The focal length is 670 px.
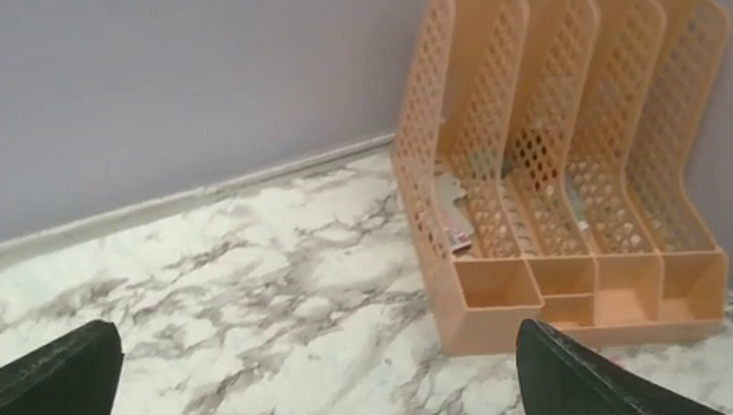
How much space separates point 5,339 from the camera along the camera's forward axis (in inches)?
25.85

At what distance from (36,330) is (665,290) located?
0.701 m

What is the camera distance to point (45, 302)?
2.272ft

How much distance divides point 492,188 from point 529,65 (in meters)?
0.157

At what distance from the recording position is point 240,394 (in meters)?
0.654

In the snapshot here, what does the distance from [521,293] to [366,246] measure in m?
0.198

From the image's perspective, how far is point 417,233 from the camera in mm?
822

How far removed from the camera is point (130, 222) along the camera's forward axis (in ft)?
2.585

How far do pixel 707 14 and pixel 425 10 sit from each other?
0.328 metres

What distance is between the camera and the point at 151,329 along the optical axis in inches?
27.15

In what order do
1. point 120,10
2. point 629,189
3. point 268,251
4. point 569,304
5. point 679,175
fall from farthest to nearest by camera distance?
point 629,189 > point 679,175 > point 268,251 > point 569,304 > point 120,10

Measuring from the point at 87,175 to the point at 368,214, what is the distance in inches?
13.19

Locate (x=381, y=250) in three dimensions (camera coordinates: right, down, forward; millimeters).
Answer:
(18, 52, 815)

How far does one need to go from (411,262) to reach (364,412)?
210mm

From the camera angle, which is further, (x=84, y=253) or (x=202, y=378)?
(x=84, y=253)

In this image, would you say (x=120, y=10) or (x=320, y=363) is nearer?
(x=120, y=10)

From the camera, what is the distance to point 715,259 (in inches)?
30.22

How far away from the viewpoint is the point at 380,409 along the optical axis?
26.21 inches

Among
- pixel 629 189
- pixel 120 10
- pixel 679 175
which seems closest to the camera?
pixel 120 10

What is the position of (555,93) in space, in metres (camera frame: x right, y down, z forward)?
(0.232, -0.139, 0.841)

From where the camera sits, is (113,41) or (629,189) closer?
(113,41)

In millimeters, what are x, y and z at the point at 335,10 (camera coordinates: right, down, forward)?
(-36, -224, 777)

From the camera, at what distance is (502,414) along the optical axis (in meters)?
0.683
